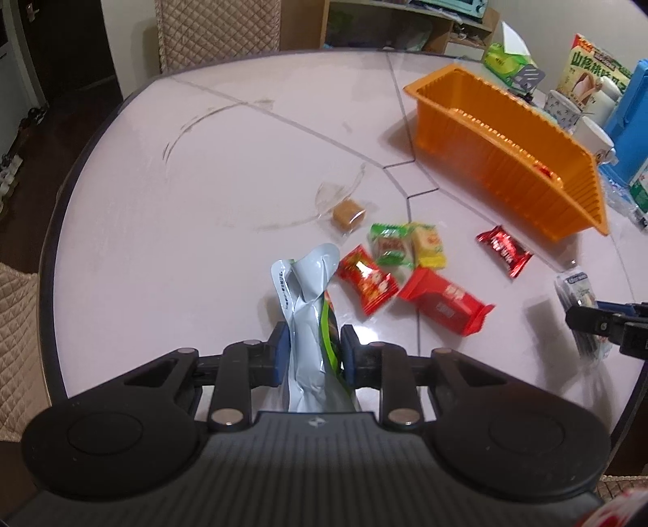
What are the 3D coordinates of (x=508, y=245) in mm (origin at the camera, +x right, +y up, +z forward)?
(181, 11, 244)

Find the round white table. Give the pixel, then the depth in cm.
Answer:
[182,194], 25.9 cm

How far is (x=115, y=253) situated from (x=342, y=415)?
242 millimetres

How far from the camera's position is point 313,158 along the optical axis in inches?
11.74

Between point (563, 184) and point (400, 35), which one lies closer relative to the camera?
point (563, 184)

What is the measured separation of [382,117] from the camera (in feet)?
1.178

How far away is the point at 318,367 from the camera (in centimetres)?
12.7

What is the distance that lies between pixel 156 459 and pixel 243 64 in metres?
0.535

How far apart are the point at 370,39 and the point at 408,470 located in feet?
5.312

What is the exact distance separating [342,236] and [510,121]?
354 mm

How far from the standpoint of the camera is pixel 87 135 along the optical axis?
4.765ft

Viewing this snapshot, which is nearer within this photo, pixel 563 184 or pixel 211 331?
pixel 211 331

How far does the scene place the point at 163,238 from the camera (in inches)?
9.13

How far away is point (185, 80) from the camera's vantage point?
15.27 inches

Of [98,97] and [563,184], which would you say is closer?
[563,184]

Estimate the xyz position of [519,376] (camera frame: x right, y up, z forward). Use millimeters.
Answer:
(166, -98, 192)

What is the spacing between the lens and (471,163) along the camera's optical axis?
296 millimetres

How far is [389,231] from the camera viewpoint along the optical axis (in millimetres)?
235
